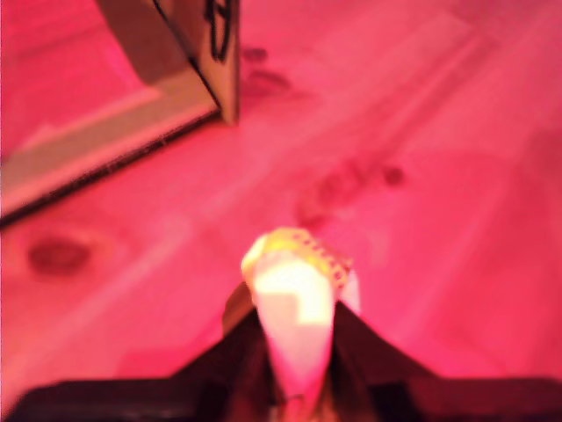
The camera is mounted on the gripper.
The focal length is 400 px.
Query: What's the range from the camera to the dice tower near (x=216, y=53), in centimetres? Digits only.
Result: 17.7
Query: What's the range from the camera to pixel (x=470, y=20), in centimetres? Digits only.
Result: 26.8
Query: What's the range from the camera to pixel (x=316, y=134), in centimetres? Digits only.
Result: 20.1
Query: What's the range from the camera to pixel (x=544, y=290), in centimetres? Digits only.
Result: 16.8
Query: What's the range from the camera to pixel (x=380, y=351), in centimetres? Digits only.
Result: 8.8
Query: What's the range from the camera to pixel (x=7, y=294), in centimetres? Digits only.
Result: 14.6
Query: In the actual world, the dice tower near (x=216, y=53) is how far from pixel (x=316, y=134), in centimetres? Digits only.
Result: 6.1
